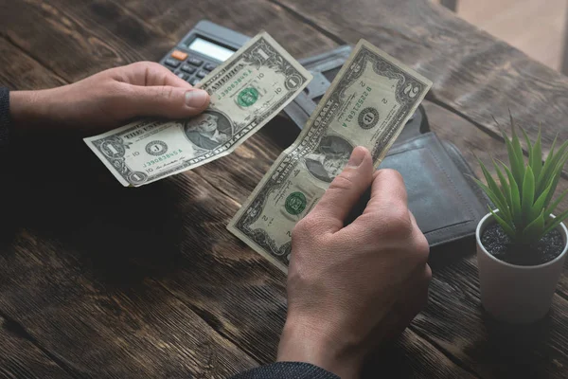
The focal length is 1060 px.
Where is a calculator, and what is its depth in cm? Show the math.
Position in the image: (203, 50)
Edge pixels: (169, 69), (238, 32)
Size in pixels = √((238 − 169)² + (69 − 32)²) = 78 px
Physical size ≈ 6.2 cm
Distance = focal length × physical size ÷ size in pixels = 1060 × 6.2 ÷ 78 = 84.3 cm
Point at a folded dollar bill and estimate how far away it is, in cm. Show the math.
Position in the image: (329, 146)
Edge pixels: (248, 244), (399, 63)
Size in pixels = √((399 − 248)² + (244 − 63)²) = 236 px
Physical size ≈ 16.2 cm
Distance = focal length × physical size ÷ size in pixels = 1060 × 16.2 ÷ 236 = 72.8 cm
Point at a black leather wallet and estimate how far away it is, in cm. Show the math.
Position in the image: (415, 162)
Edge pixels: (303, 62), (475, 225)
Size in pixels = √((475 − 303)² + (225 − 62)²) = 237 px
Physical size ≈ 16.2 cm
Distance = focal length × physical size ÷ size in pixels = 1060 × 16.2 ÷ 237 = 72.5 cm
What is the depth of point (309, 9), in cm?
89.2
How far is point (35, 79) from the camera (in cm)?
84.6
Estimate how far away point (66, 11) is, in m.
0.910
